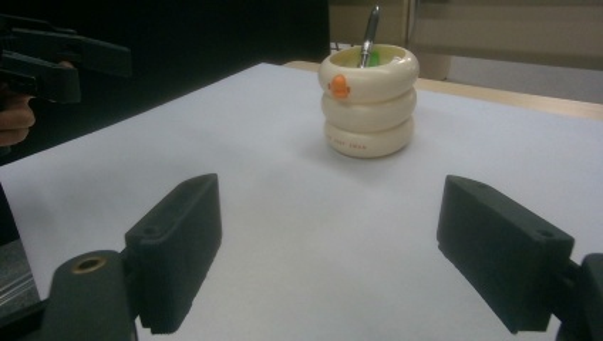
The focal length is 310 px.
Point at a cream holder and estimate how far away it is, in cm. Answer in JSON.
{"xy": [369, 97], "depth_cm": 29.4}
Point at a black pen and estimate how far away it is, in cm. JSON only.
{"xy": [373, 19], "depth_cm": 35.0}
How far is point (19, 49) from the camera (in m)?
0.247
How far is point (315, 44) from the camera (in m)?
1.370
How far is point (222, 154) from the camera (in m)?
0.392
